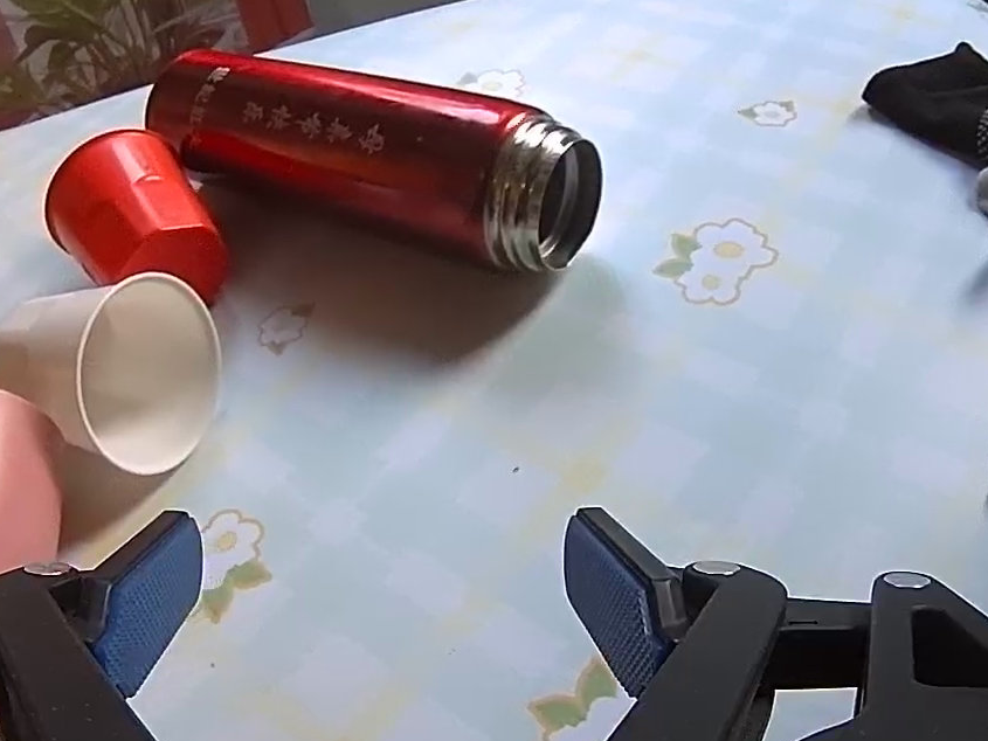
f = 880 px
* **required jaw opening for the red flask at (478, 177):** 2.1 inches
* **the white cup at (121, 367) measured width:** 2.8 inches
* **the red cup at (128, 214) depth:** 12.5 inches
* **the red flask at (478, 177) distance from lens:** 11.0 inches
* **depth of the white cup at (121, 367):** 10.9 inches
